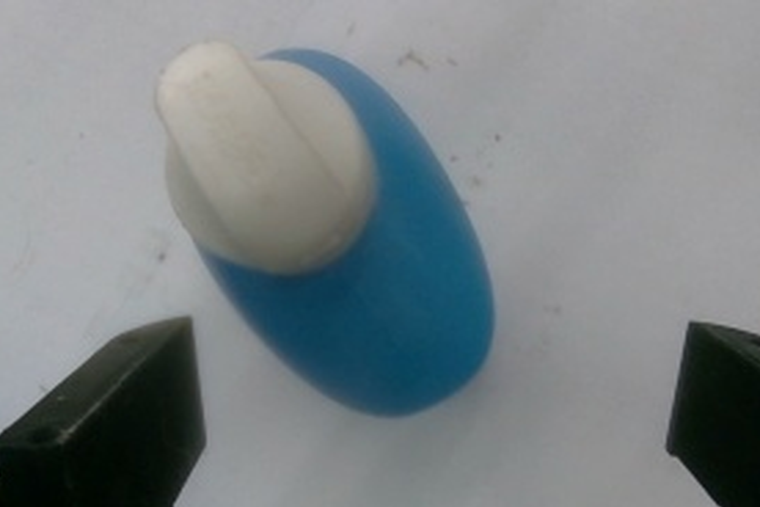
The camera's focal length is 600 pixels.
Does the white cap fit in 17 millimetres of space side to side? No.
